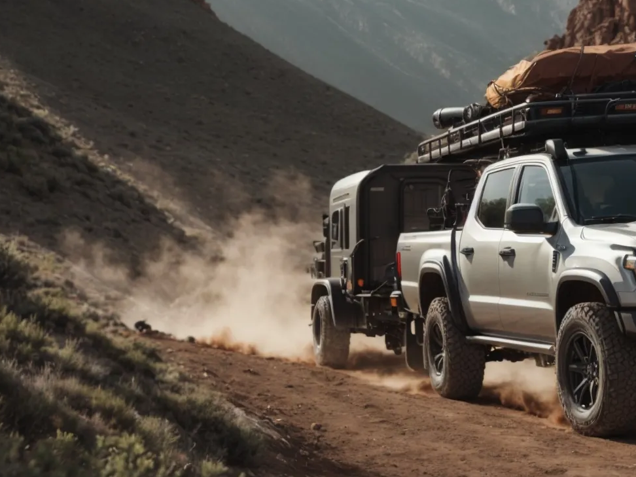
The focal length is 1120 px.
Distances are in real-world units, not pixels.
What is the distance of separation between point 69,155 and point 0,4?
34061mm

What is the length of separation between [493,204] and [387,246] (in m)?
4.07

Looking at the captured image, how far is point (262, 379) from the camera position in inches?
458

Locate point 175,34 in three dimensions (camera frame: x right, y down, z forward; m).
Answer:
(-8.48, -12.29, 68.69)

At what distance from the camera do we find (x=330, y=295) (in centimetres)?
1491

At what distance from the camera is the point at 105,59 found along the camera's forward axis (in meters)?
60.4

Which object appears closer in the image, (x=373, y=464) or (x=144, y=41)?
(x=373, y=464)

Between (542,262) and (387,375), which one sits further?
(387,375)

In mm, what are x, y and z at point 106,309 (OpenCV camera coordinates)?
(-3205, 1088, 17644)

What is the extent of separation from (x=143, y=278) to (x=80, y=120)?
25350mm

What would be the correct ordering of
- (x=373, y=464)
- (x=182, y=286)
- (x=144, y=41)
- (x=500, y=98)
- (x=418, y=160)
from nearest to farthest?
1. (x=373, y=464)
2. (x=500, y=98)
3. (x=418, y=160)
4. (x=182, y=286)
5. (x=144, y=41)

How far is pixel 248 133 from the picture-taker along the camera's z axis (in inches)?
2284

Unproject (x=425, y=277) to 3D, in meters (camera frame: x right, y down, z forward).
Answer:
(1.09, 0.39, 11.30)

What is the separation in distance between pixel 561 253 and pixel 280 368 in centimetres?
523

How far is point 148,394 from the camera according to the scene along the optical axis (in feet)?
25.9

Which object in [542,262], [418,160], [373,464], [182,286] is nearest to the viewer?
[373,464]

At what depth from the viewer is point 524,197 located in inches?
374

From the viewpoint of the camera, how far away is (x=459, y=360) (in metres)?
10.4

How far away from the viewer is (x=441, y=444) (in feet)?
26.1

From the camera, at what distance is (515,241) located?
9.31 m

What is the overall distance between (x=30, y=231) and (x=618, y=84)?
15396 millimetres

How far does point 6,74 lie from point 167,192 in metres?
12.1

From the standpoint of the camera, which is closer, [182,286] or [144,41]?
[182,286]
